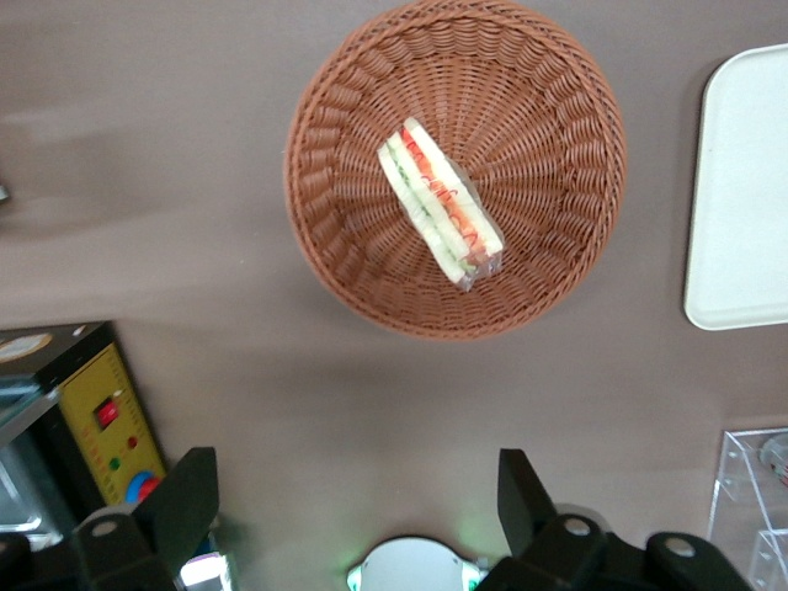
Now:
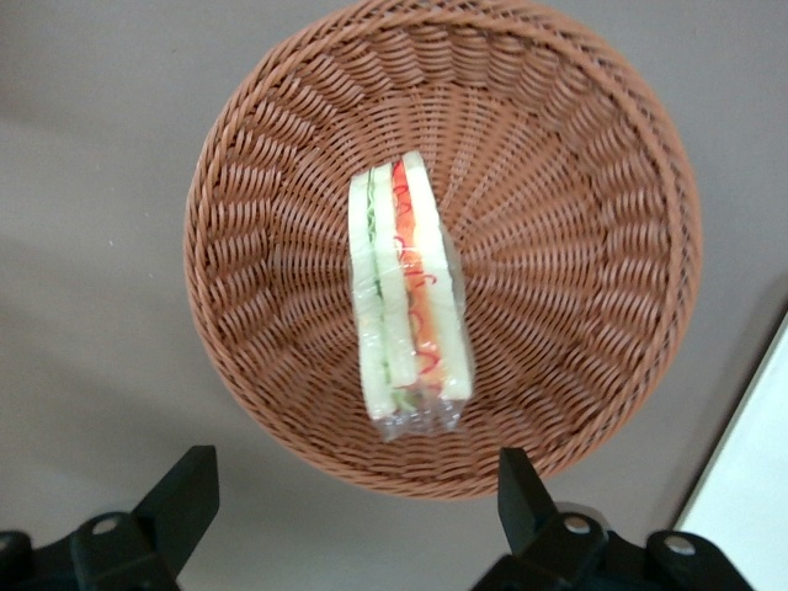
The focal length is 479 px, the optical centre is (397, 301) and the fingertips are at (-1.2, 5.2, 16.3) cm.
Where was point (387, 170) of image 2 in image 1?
[397, 137]
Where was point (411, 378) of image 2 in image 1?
[466, 251]
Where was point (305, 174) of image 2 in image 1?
[346, 161]
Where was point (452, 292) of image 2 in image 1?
[469, 194]
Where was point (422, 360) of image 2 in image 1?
[468, 239]
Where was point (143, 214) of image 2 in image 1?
[254, 234]
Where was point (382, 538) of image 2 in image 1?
[493, 374]
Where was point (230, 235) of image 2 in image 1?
[319, 221]
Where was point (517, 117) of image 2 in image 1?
[471, 65]
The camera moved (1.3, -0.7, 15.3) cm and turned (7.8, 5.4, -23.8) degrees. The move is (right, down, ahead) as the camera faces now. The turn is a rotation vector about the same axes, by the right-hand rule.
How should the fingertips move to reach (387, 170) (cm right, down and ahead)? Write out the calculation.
Same point in image 1: (397, 137)
Lens distortion: small
Without the rotation = (397, 137) rotated by (-7.8, -5.4, 23.8) degrees = (405, 210)
Shift in y = 210 - 170 = 40 px
Pixels from centre = 210 - 301 = -91 px
Depth = (focal length × move down - pixels from centre × move ahead) / shift = (479 × (-0.7) - (-91) × 15.3) / 40 = (-335.3 - (-1392.3)) / 40 = 1057 / 40 = 26.4 cm
Right of the camera = (x - centre x) × depth / focal length = (387 - 397) × 26.4 / 479 = -0.6 cm
Down from the camera = (y - centre y) × depth / focal length = (170 - 301) × 26.4 / 479 = -7.2 cm
From the fingertips = (right, down, depth) - fingertips = (-0.6, -7.2, 26.4) - (-1.2, 5.2, 16.3) = (0.6, -12.4, 10.1) cm
If I closed now, would that point be between the fingertips? no
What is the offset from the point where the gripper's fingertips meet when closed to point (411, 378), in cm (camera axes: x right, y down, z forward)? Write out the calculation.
Same point in image 1: (466, 251)
Lens distortion: small
Without the rotation = (466, 251) rotated by (-7.8, -5.4, 23.8) degrees = (422, 337)
Shift in y = 337 - 378 = -41 px
Pixels from centre = 337 - 301 = 36 px
Depth = (focal length × move down - pixels from centre × move ahead) / shift = (479 × (-0.7) - 36 × 15.3) / (-41) = (-335.3 - 550.8) / (-41) = -886.1 / (-41) = 21.6 cm
Right of the camera = (x - centre x) × depth / focal length = (411 - 397) × 21.6 / 479 = 0.6 cm
Down from the camera = (y - centre y) × depth / focal length = (378 - 301) × 21.6 / 479 = 3.5 cm
From the fingertips = (right, down, depth) - fingertips = (0.6, 3.5, 21.6) - (-1.2, 5.2, 16.3) = (1.8, -1.7, 5.3) cm
If I closed now, would that point be between the fingertips? no
